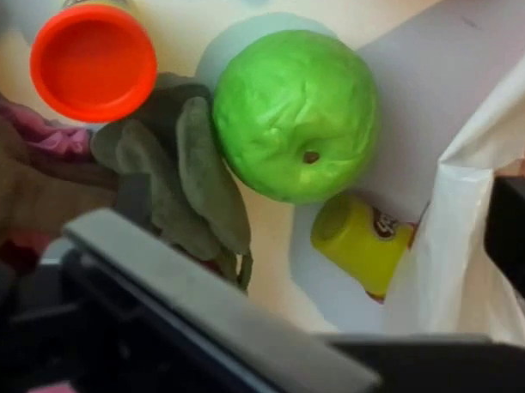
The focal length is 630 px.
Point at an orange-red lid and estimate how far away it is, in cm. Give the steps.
Pixel: (91, 61)
Edges: (30, 63), (155, 63)
Apparent size = 155 - 30 = 125 px
True size ≈ 5.5 cm
Distance from the camera = focal length * true size / apparent size = 630 * 5.5 / 125 = 27.7 cm
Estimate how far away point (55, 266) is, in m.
0.116
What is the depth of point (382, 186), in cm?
37.3
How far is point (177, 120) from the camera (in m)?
0.297
